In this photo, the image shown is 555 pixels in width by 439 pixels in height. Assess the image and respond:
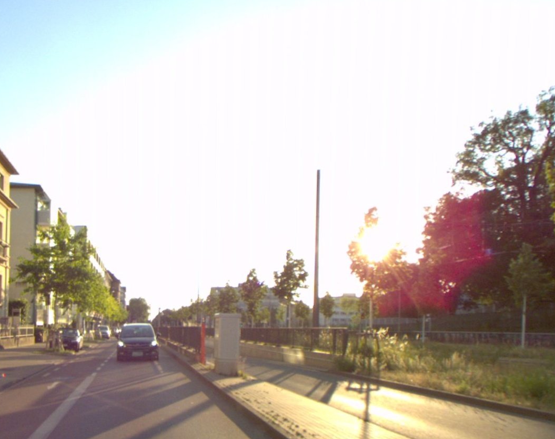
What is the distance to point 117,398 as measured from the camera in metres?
9.60

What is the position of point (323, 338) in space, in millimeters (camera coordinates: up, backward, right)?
(-4879, -20610, 1771)

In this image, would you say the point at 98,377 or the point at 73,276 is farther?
the point at 73,276

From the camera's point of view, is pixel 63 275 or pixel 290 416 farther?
pixel 63 275

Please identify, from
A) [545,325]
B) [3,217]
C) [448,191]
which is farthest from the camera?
[448,191]

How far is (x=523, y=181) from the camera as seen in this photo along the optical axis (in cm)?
5525

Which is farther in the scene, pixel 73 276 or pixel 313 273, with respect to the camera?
pixel 313 273

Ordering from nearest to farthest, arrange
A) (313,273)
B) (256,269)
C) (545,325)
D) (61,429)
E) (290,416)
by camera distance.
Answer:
(61,429)
(290,416)
(313,273)
(256,269)
(545,325)

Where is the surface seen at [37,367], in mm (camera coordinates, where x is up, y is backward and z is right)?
(-5147, -15311, -8562)

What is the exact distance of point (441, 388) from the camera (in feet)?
42.5

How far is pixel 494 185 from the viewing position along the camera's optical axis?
58.1 m

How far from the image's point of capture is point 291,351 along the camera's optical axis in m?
23.5

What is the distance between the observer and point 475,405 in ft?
35.2

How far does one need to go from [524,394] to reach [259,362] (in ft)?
48.2

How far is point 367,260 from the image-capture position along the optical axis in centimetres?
2082

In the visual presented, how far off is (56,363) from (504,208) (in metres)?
50.6

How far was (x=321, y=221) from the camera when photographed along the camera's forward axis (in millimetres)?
27998

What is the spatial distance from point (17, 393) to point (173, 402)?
409 centimetres

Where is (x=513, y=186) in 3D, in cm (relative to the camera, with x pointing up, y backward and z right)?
(240, -6011, 2236)

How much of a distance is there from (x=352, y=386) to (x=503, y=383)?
3464 millimetres

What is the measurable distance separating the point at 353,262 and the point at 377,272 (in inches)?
37.9

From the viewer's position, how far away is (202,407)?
8.83 m

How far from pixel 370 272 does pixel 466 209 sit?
40963mm
